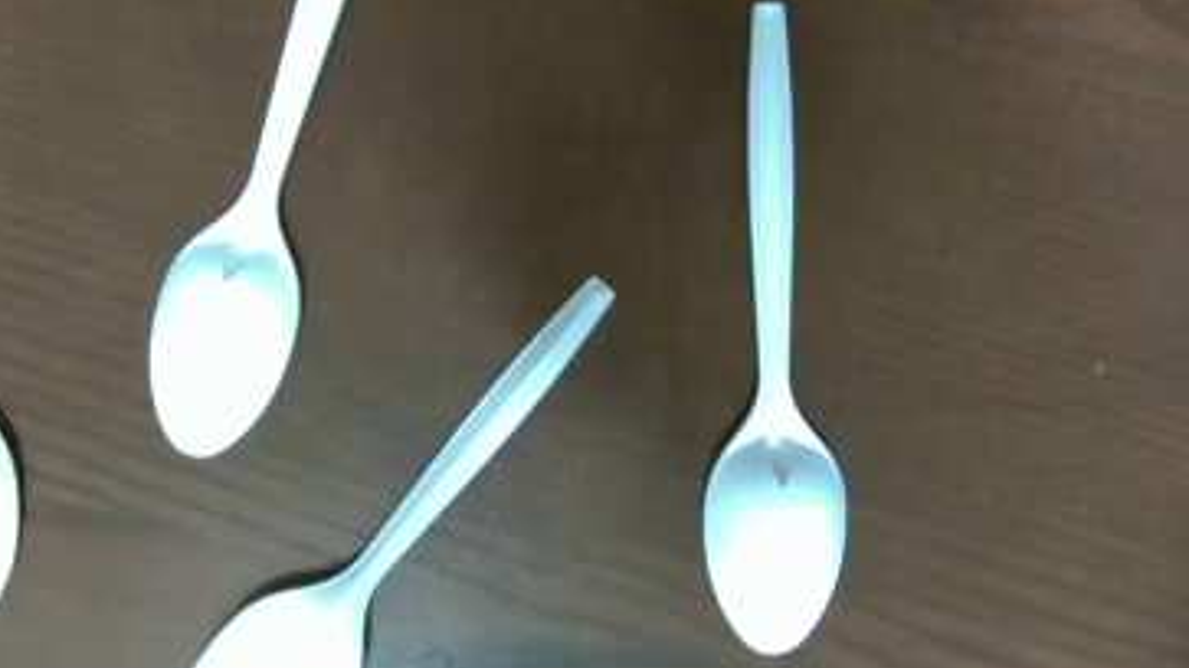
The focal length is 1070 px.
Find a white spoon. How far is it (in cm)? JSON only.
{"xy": [777, 486], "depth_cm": 28.0}
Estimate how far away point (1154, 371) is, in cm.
28.2
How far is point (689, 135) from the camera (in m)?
0.28
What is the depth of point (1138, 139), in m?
0.28
